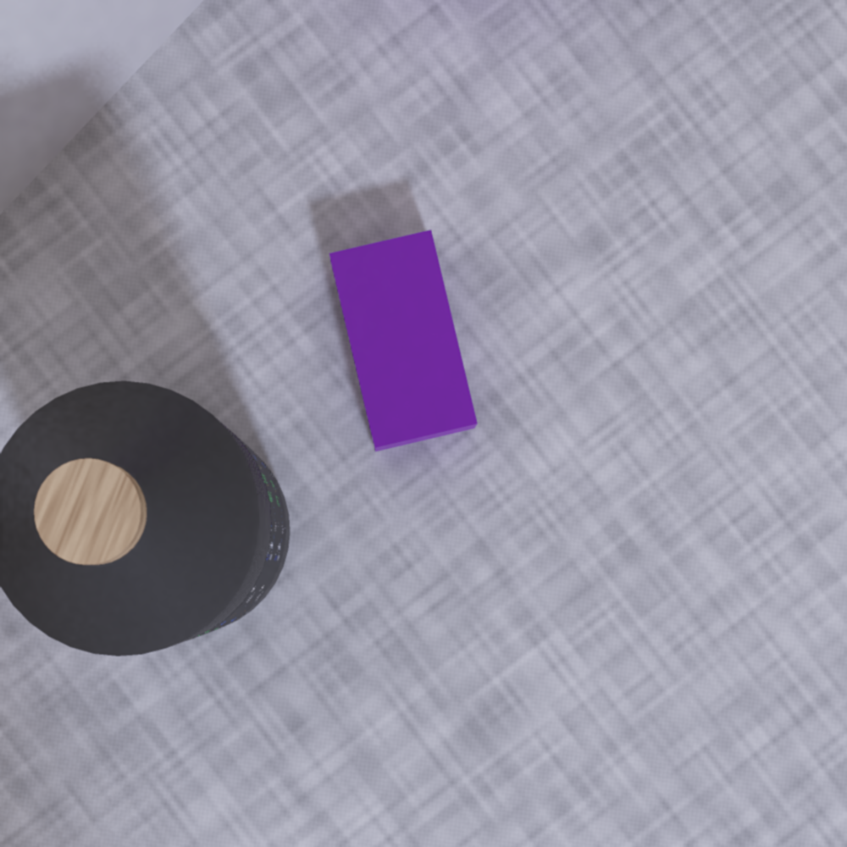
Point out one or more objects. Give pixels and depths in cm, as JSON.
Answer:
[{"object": "bottle", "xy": [135, 520], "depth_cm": 60.7}]

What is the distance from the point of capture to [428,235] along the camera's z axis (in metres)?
0.897

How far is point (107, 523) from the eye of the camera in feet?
1.992

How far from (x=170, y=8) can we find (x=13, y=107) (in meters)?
0.105

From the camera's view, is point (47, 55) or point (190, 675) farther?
point (190, 675)

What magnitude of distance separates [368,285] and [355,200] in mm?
51

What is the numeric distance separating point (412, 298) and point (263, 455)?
9.5 cm

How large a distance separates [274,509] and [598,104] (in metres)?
0.256

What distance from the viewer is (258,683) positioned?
35.97 inches

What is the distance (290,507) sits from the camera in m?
0.919

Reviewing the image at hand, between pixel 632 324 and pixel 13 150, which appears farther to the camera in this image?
pixel 632 324

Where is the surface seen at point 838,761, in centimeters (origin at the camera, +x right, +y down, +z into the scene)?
(17.7, 14.4, 91.6)

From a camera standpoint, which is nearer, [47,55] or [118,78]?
[47,55]

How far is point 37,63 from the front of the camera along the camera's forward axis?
31.86 inches

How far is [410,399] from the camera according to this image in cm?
89.3

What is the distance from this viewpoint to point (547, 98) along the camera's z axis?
933mm

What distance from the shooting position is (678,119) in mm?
934

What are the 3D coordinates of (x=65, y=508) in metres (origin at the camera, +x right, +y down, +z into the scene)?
(-0.101, 0.024, 0.607)
